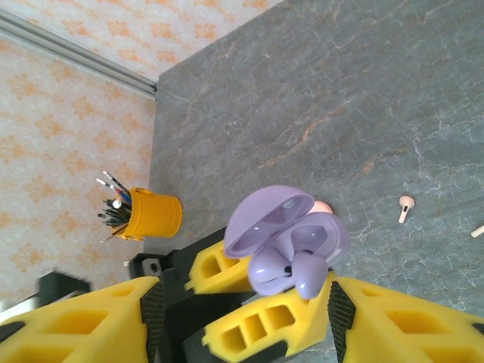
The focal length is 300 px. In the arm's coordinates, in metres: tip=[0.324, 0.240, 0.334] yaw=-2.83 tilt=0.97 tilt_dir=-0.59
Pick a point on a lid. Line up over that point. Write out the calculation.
Lid: pixel (271, 209)
Where the gripper would land: (291, 284)
Gap right in the image ≈ -0.004 m
Gap up in the image ≈ 0.029 m
Image right, in the arm's axes = (cos(yaw), sin(yaw)) = (cos(-2.83), sin(-2.83)) = (-0.952, -0.307)
Image up, in the arm's axes = (-sin(yaw), cos(yaw)) = (0.307, -0.952)
Move = gap right * image right + gap up * image up = -0.004 * (-0.952, -0.307) + 0.029 * (0.307, -0.952) = (0.013, -0.026) m
Target = tip + move = (0.324, 0.240) + (0.013, -0.026) = (0.337, 0.214) m
Distance to move = sqrt(0.013^2 + (-0.026)^2) = 0.029 m
Lined up to begin with (within 0.02 m)? 0.029 >= 0.02, so no
